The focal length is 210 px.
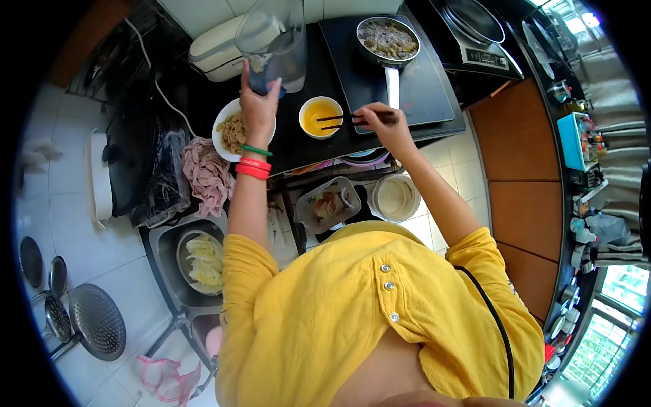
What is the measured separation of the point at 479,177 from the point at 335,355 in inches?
68.06

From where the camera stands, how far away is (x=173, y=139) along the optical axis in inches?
18.21

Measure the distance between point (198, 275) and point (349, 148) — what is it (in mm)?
645

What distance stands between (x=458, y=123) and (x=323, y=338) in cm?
65.3

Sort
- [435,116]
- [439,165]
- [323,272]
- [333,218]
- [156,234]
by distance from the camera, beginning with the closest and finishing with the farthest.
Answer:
[323,272], [435,116], [156,234], [333,218], [439,165]

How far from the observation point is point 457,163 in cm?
135.4

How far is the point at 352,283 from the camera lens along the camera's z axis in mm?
224

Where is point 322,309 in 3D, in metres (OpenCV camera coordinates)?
(-0.004, 0.112, 0.202)

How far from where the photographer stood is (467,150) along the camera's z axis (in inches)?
52.04

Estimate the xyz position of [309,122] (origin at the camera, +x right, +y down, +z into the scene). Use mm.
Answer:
(-40, -196, 480)

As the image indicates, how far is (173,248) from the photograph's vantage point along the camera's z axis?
62.0 centimetres

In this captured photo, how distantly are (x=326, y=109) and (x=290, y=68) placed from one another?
0.447 feet

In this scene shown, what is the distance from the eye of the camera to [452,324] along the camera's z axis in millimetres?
155

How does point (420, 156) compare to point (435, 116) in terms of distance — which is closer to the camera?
point (420, 156)

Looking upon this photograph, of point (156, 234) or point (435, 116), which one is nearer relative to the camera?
point (435, 116)

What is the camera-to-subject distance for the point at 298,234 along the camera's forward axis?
130.4cm

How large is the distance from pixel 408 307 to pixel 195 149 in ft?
1.923

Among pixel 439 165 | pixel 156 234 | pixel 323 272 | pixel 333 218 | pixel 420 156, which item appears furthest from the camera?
pixel 439 165

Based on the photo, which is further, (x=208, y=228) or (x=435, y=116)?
(x=208, y=228)

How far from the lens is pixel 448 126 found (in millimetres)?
518

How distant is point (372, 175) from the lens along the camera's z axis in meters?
1.303

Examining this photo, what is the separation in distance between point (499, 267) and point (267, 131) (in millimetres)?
447

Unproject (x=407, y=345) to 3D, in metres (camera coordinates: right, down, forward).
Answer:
(0.078, 0.139, 0.158)
